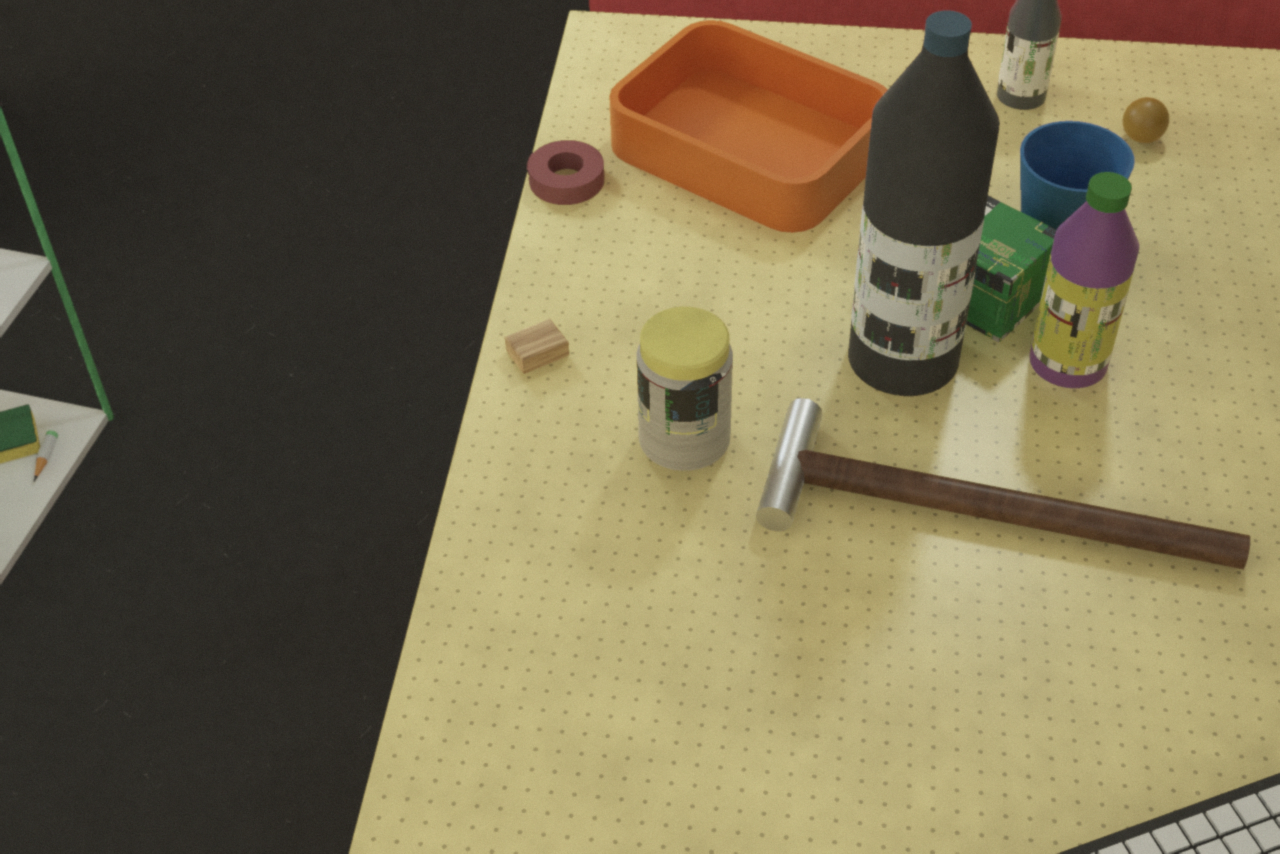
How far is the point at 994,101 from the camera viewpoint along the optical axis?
5.142ft

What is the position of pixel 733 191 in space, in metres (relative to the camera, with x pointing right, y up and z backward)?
(0.080, 0.202, -1.453)

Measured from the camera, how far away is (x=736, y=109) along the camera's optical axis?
5.122 ft

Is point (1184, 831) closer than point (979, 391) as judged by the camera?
Yes

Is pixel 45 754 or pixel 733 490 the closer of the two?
pixel 733 490

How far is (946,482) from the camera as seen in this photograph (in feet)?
4.02

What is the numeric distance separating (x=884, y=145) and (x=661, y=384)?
0.23 meters

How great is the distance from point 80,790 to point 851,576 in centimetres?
120.0

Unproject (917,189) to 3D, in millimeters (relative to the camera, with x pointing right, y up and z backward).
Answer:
(191, 163, -1168)

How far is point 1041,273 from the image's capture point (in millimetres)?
1348

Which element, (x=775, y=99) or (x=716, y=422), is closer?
(x=716, y=422)

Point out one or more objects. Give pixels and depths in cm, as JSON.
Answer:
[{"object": "ball", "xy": [1146, 120], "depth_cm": 149.2}]

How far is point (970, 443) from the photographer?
4.211 ft

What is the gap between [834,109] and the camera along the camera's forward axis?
5.062 feet

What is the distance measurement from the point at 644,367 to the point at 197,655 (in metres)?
1.14

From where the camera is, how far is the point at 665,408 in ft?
3.99

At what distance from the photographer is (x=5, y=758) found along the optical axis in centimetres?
205.0

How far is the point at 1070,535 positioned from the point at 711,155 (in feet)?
1.50
